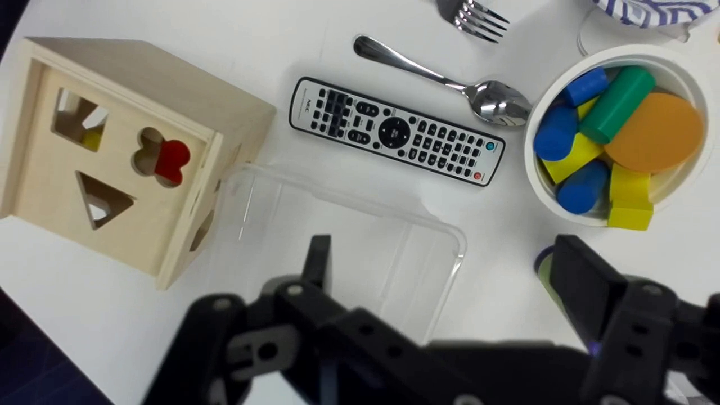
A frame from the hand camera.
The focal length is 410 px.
distance the remote @ column 397, row 131 to the wooden shape-sorter box @ column 112, row 158 = 23 cm
true length of the remote = 20 cm
the remote span across = 5 cm
front-most of the wooden shape-sorter box, the red button = the wooden shape-sorter box
